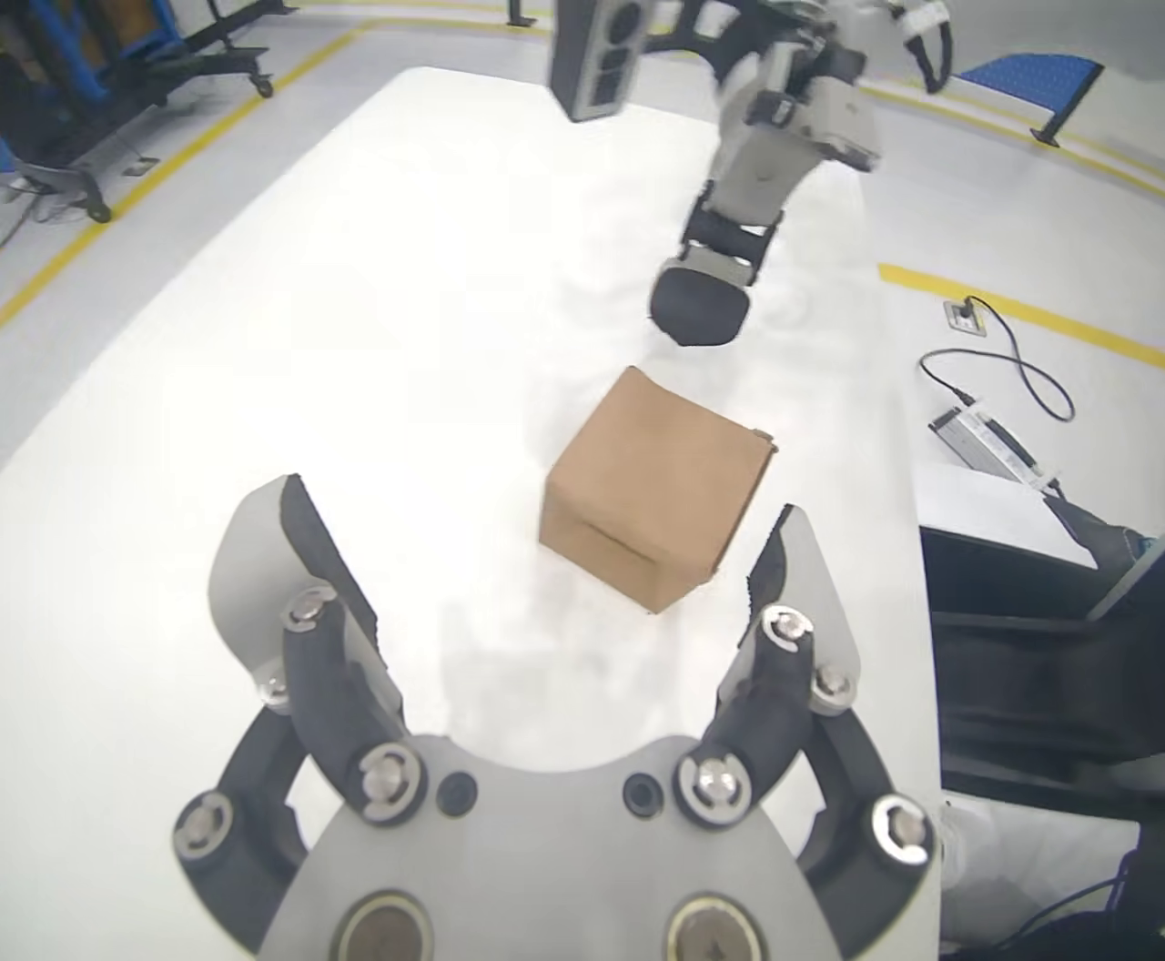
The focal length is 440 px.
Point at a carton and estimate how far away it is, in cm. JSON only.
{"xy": [656, 492], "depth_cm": 19.5}
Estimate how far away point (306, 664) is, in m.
0.070
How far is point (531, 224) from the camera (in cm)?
40.3
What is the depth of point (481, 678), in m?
0.225
